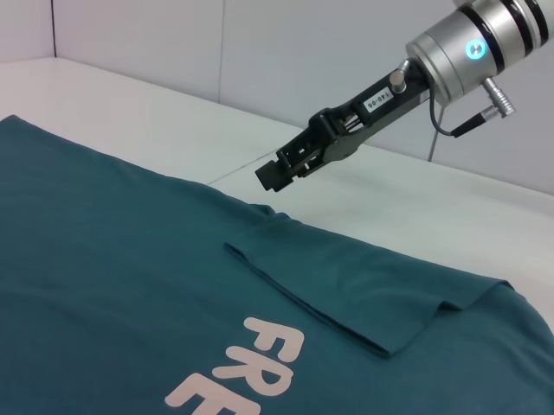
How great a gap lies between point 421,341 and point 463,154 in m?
0.452

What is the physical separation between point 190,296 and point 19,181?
0.865ft

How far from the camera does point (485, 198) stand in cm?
69.5

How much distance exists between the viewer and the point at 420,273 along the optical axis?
0.474 metres

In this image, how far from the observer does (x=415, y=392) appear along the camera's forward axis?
1.164 ft

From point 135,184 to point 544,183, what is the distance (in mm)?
554

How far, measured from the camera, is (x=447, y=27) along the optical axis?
408 millimetres

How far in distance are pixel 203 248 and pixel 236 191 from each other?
0.146m

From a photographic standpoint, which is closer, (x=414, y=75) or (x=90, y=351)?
(x=90, y=351)

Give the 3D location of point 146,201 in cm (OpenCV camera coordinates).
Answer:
(-13.1, -1.0, 55.5)

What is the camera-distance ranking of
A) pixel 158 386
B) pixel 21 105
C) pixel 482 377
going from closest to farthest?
pixel 158 386 < pixel 482 377 < pixel 21 105

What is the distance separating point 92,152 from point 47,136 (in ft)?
0.246

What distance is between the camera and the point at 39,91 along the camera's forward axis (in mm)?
867

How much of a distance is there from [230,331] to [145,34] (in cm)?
74.6

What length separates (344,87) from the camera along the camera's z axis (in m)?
0.829

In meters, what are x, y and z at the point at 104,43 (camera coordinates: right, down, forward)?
(-0.322, -0.323, 1.026)

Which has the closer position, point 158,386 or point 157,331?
point 158,386

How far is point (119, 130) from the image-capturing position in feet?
2.455

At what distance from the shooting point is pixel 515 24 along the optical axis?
1.282ft

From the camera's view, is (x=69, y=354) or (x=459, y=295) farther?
(x=459, y=295)

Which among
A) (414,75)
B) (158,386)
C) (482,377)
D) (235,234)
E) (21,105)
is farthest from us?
(21,105)

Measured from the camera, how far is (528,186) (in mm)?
752

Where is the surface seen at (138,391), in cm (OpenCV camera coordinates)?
(-8.2, 11.1, 32.6)
